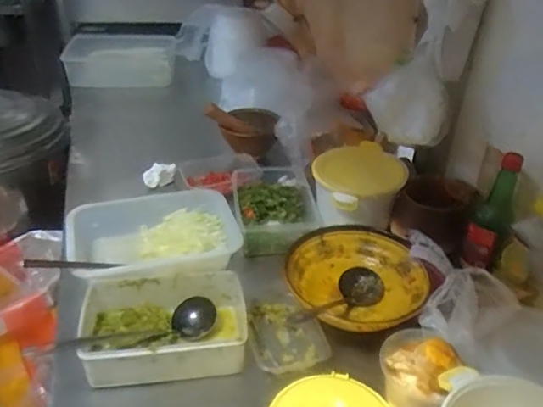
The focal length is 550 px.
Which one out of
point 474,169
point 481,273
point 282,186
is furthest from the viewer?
point 282,186

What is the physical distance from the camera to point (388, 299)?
92.1 centimetres

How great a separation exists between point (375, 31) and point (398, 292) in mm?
657

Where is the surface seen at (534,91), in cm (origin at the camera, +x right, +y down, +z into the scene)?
(47.1, -20.1, 98.2)

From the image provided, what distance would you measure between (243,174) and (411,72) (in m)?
0.419

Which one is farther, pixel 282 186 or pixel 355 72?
pixel 355 72

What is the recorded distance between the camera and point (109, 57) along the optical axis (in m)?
2.036

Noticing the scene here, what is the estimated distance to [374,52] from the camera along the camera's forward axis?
51.78 inches

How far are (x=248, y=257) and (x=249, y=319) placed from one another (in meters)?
0.168

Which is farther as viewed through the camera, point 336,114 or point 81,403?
point 336,114

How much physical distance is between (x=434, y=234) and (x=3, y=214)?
1004 mm

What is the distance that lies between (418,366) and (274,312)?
275 mm

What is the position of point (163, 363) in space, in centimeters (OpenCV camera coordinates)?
(-15.2, 22.5, 77.1)

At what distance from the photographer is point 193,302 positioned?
89.7 cm

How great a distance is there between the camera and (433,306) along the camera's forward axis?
0.817 m

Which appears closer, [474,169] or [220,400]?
[220,400]

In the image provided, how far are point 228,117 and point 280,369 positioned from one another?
0.670 m

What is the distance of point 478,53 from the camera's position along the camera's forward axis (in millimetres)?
986

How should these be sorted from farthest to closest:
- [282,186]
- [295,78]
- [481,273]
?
1. [295,78]
2. [282,186]
3. [481,273]

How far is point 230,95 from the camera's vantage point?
58.30 inches

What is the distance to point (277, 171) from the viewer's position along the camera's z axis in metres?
1.227

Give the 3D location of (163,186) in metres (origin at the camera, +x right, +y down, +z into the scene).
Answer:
(-0.251, -0.038, 1.272)

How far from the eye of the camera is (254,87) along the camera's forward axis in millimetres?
1467
